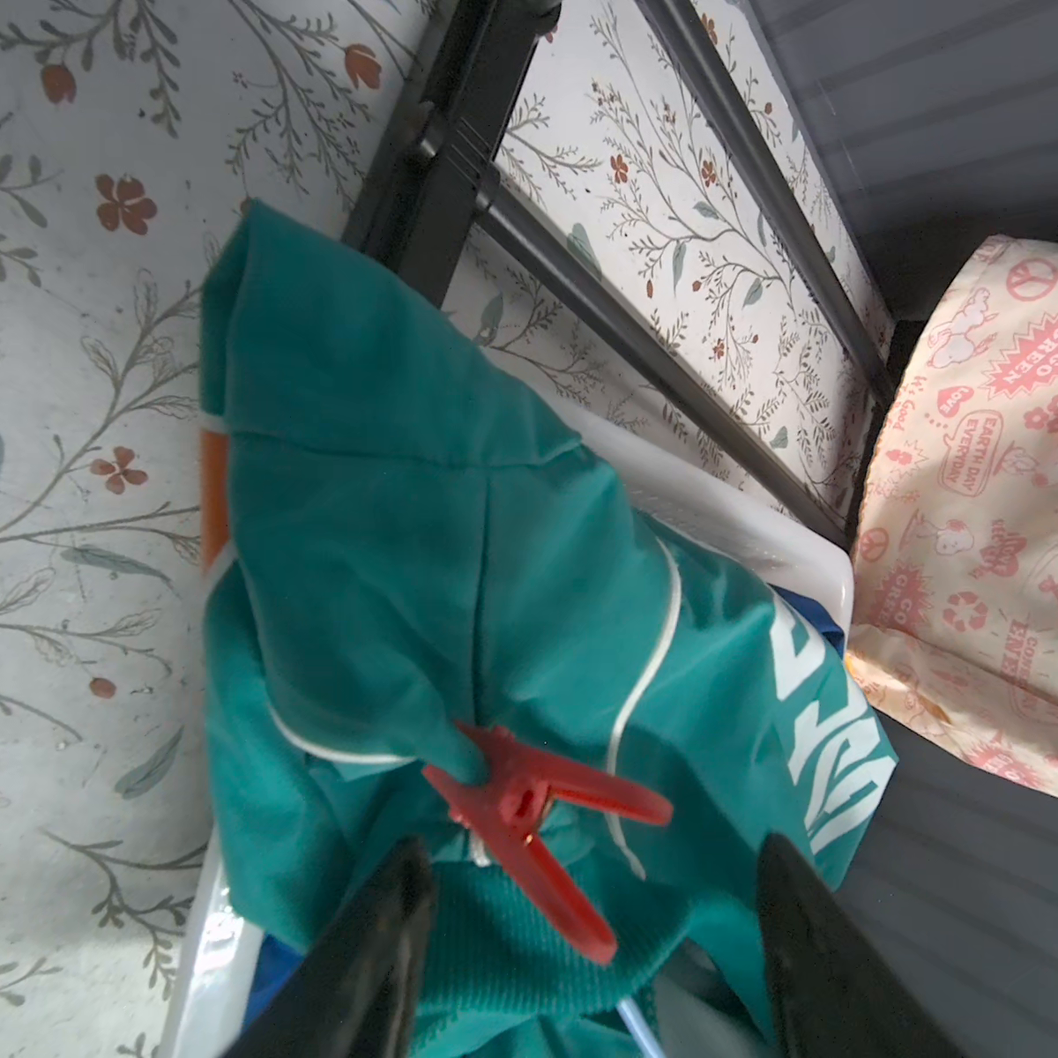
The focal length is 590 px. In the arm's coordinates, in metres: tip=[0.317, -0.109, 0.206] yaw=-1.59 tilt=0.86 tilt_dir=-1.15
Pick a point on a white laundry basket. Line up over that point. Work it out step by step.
White laundry basket: at (678, 494)
Spot straight below the gripper: (226, 621)
Error right in the image ~ 0.140 m
Error up in the image ~ 0.041 m
Image right, in the arm's axes = (cos(yaw), sin(yaw)) = (cos(-1.59), sin(-1.59)) = (-0.019, -1.000)
Image up, in the arm's axes = (-sin(yaw), cos(yaw)) = (1.000, -0.019)
Move = error right * image right + error up * image up = 0.140 * (-0.019, -1.000) + 0.041 * (1.000, -0.019) = (0.038, -0.141) m
Goal = tip + move = (0.317, -0.109) + (0.038, -0.141) = (0.355, -0.250) m
Distance to move = sqrt(0.038**2 + (-0.141)**2) = 0.146 m
Lined up before the move (within 0.02 m)? 0.146 >= 0.02, so no
